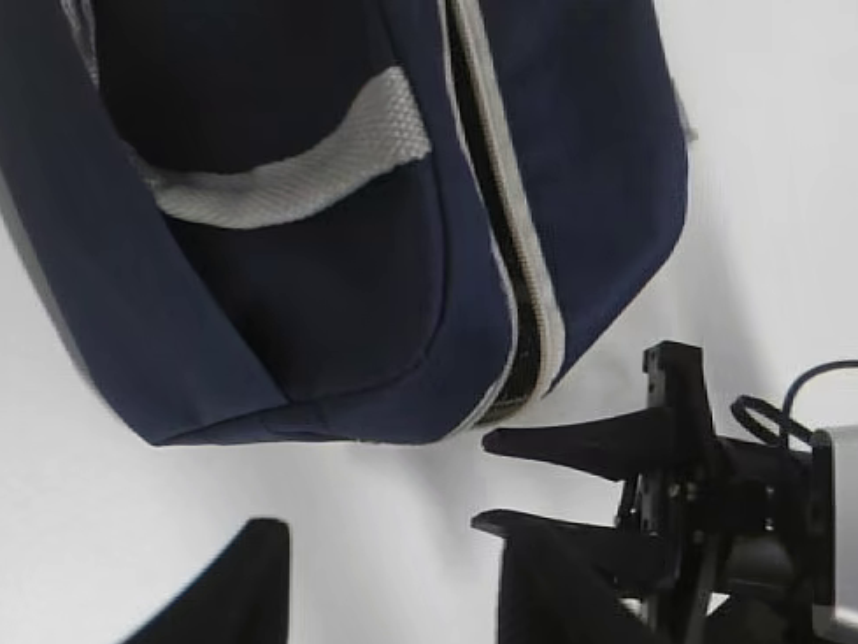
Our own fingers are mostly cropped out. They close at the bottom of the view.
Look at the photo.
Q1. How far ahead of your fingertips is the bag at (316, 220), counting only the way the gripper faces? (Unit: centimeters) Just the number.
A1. 10.5

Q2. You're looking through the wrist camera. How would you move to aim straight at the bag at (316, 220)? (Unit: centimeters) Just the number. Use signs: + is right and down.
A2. -2.0, -3.7

